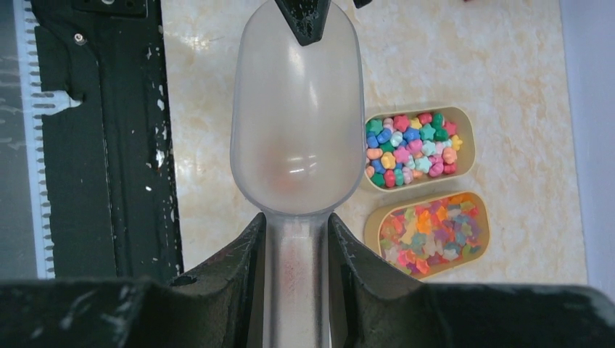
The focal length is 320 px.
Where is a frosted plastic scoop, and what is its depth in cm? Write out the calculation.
Position in the image: (297, 143)
Endpoints: (233, 173), (362, 173)
Apparent span = 362 - 233 = 129 px
True span ≈ 5.2 cm
Distance from the camera = focal length × true span / apparent span = 320 × 5.2 / 129 = 12.9 cm
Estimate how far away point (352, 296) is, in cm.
6.7
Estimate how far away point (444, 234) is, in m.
0.45
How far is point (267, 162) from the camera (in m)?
0.12
